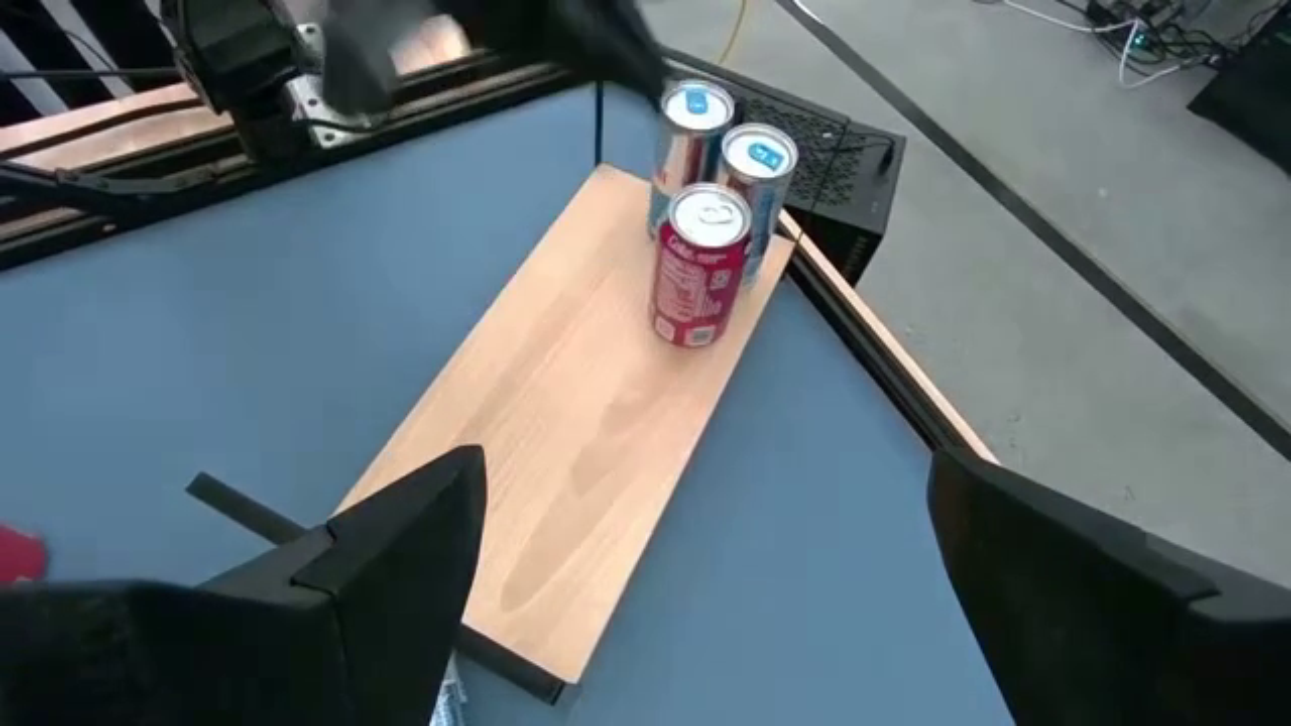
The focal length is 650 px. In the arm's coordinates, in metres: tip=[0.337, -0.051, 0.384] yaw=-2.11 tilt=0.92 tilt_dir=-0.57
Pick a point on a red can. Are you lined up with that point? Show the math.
Red can: pixel (698, 267)
Where the gripper would land if it went straight down: (644, 698)
Gap right in the image ≈ 0.027 m
Gap up in the image ≈ 0.245 m
Image right, in the arm's axes = (cos(yaw), sin(yaw)) = (cos(-2.11), sin(-2.11)) = (-0.513, -0.858)
Image up, in the arm's axes = (-sin(yaw), cos(yaw)) = (0.858, -0.513)
Move = gap right * image right + gap up * image up = 0.027 * (-0.513, -0.858) + 0.245 * (0.858, -0.513) = (0.196, -0.149) m
New position = tip + move = (0.337, -0.051) + (0.196, -0.149) = (0.533, -0.200) m
Distance to move = sqrt(0.196^2 + (-0.149)^2) = 0.246 m
Lined up (within 0.02 m)? 0.246 >= 0.02, so no
